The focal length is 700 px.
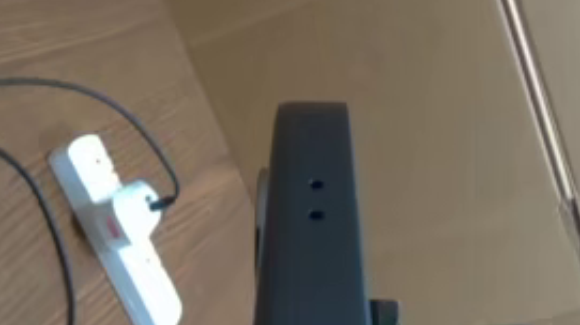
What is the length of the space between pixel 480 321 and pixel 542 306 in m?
0.092

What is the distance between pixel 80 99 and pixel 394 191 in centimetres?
46.8

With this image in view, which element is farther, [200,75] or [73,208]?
[200,75]

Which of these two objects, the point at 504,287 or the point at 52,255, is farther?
the point at 504,287

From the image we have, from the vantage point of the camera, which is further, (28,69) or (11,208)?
(28,69)

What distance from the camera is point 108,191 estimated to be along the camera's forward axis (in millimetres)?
657

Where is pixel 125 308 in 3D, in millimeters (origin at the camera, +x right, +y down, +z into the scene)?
(-157, 140, 666)

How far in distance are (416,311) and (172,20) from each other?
553 mm

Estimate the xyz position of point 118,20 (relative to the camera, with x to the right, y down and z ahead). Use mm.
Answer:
(-204, -170, 842)

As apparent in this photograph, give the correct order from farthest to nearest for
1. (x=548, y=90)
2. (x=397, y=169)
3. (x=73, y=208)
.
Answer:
(x=397, y=169), (x=548, y=90), (x=73, y=208)

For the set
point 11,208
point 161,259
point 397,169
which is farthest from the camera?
point 397,169

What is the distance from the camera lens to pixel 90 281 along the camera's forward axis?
631 mm

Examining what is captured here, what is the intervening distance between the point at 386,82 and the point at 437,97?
72 mm

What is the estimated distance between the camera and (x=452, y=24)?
35.75 inches

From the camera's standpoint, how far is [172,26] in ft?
3.197

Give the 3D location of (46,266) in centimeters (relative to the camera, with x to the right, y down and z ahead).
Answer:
(-20.3, 8.7, 58.4)

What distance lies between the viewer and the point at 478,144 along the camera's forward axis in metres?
0.945

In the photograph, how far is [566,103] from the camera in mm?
906

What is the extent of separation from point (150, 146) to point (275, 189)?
72.7cm

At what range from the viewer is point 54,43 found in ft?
2.300

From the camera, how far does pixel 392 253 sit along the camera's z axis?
101.7cm

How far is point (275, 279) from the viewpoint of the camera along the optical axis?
8.9 centimetres

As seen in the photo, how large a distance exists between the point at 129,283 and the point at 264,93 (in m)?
0.412
